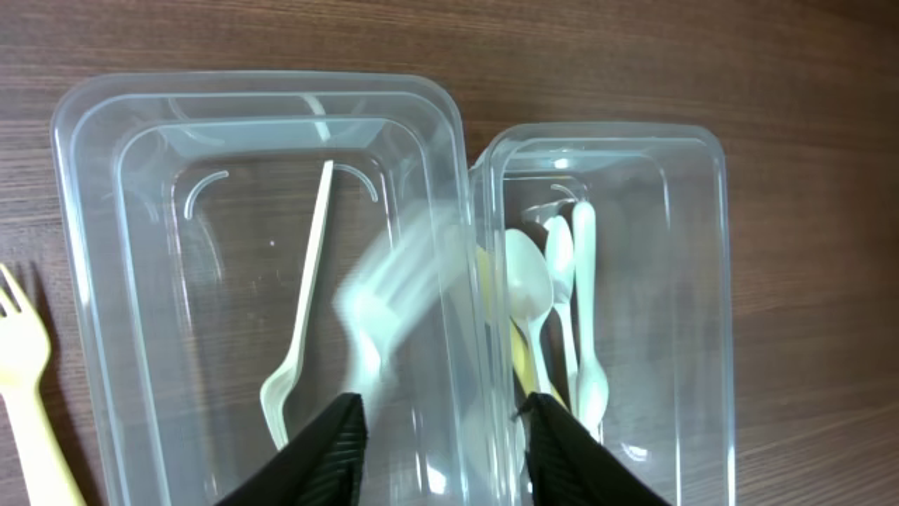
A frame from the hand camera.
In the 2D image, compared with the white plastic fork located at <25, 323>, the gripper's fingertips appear lower.
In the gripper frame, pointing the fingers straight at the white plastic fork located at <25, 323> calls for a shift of 20 cm left and 5 cm down.
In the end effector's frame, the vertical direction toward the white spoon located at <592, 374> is down.
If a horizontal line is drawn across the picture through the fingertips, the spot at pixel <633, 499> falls below it.
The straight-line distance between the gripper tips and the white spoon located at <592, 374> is 25 cm.
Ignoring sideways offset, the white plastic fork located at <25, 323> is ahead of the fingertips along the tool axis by 10 cm.
